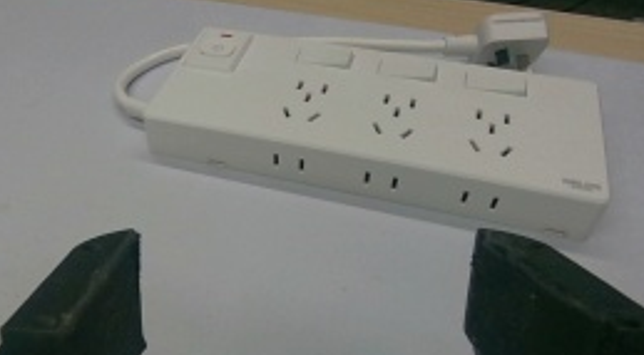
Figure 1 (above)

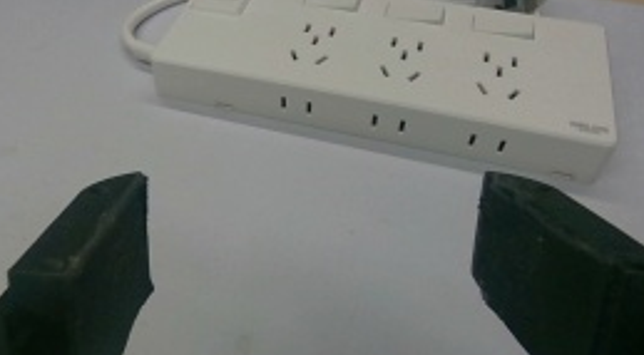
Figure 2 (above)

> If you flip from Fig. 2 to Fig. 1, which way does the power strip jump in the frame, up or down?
Down.
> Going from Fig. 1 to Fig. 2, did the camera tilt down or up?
Down.
